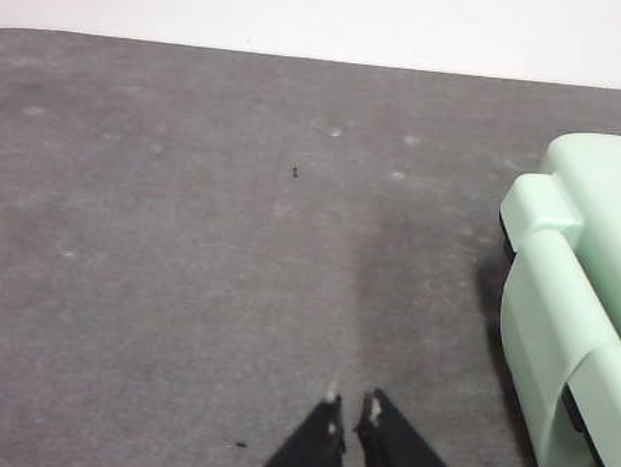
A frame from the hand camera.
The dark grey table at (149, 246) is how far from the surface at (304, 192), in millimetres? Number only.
115
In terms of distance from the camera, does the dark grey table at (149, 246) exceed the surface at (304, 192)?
no
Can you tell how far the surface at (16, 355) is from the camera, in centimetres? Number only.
28.7
